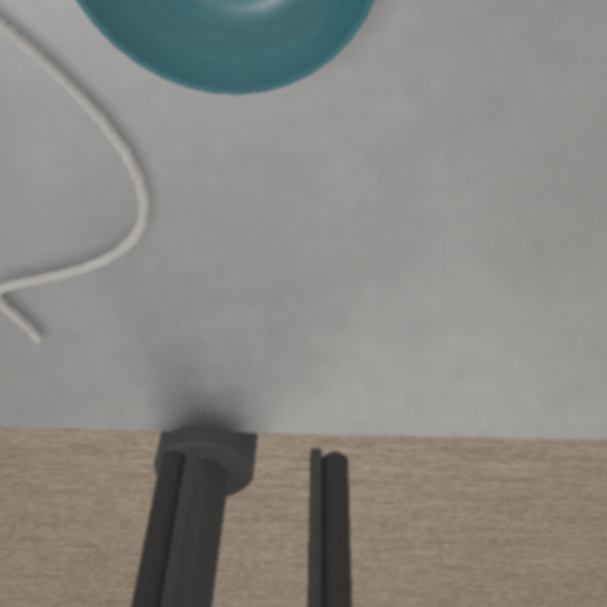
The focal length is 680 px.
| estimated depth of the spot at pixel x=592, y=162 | 40.8 centimeters |
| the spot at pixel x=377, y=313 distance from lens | 50.3 centimeters |
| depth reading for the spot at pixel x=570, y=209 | 43.2 centimeters |
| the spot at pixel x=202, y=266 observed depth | 47.8 centimeters |
